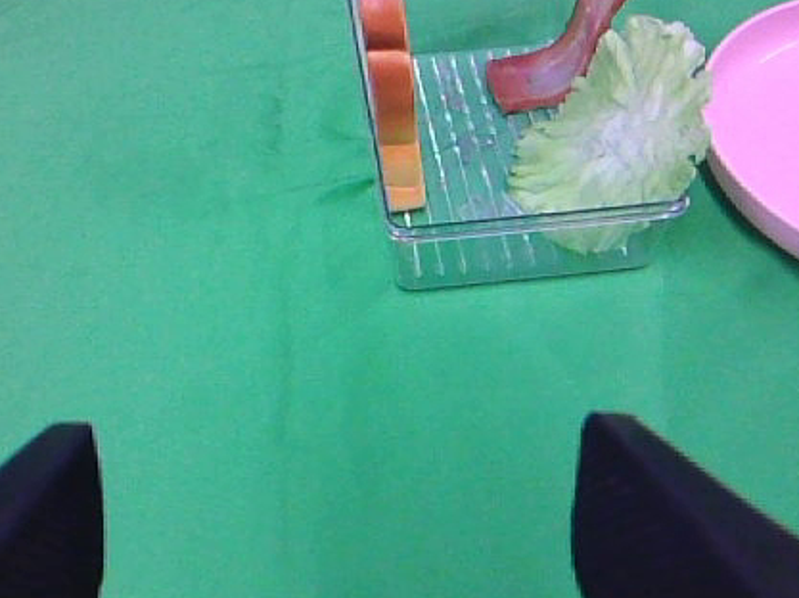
Operator question: is the lettuce leaf at (625, 142) on the right of the gripper?
=> yes
What is the depth value of the pink bacon strip at (525, 81)? No need to be exact.
=> It's about 0.53 metres away.
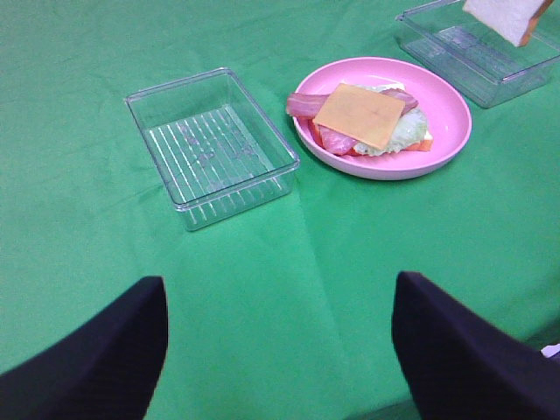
Operator question: is the yellow cheese square at (354, 111) on the right of the gripper?
=> yes
What is the depth value of the yellow cheese square at (354, 111)? No need to be exact.
=> It's about 0.50 metres away.
